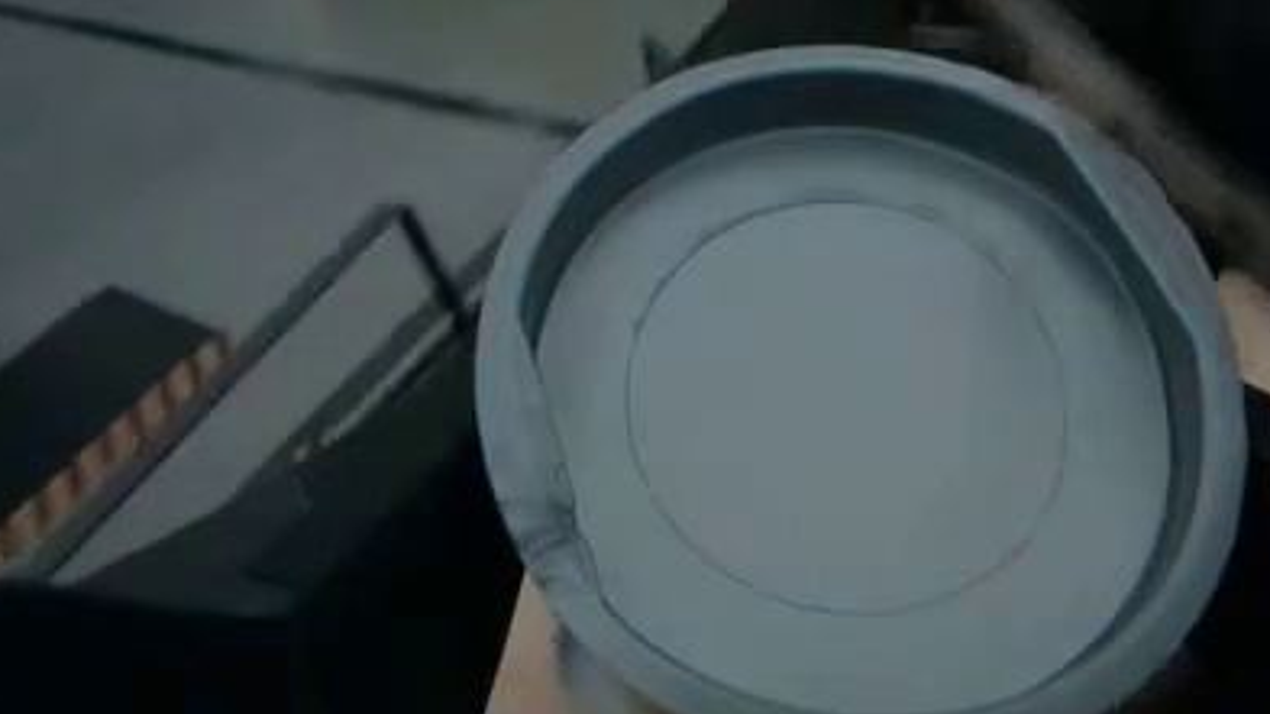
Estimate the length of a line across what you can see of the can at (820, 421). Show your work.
Actual size ≈ 6.3 cm
Edges: (479, 421), (1245, 421)
Size in pixels = 1245 − 479 = 766 px
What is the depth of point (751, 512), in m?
0.093
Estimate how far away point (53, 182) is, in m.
2.688
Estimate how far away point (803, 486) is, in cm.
9.4
